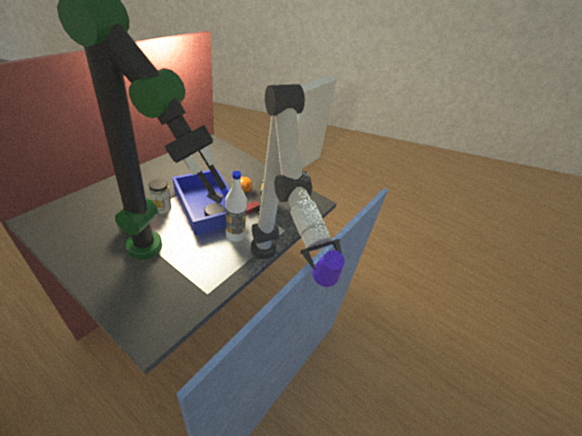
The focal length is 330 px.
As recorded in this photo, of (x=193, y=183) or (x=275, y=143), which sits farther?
(x=193, y=183)

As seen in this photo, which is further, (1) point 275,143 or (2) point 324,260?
(1) point 275,143

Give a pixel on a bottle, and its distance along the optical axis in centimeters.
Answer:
(235, 210), 118.7 centimeters

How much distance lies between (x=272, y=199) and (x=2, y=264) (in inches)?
83.61

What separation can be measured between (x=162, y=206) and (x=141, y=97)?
2.010 feet

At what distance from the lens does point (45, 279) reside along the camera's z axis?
148.1cm

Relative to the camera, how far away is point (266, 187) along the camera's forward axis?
3.386 ft

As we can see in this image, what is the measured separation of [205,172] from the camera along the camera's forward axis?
58.37 inches

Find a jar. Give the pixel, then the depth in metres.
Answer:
(160, 195), 1.291 metres

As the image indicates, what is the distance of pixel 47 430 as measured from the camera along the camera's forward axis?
152.4 centimetres

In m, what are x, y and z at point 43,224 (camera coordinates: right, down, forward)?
(-0.930, 0.026, 1.239)

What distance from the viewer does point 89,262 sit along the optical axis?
1.144 metres

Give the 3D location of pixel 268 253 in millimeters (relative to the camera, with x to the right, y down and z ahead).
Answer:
(-83, 134, 1233)

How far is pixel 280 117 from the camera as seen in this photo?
0.838 m

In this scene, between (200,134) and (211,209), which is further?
(211,209)

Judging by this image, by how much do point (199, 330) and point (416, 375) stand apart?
4.279ft

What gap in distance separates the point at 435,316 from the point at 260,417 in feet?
4.388

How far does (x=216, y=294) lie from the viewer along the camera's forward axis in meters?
1.112

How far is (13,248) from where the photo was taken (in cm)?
223.0

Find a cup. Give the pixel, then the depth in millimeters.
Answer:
(328, 269), 753 millimeters
